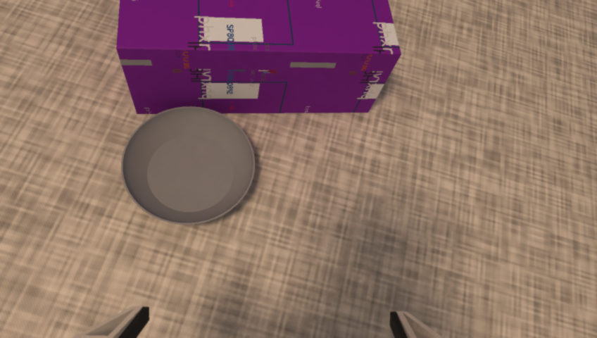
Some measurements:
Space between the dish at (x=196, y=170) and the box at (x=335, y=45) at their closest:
0.5 centimetres
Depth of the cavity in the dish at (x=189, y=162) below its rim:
1.5 centimetres
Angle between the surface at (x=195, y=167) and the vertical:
90°
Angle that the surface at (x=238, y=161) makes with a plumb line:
47°
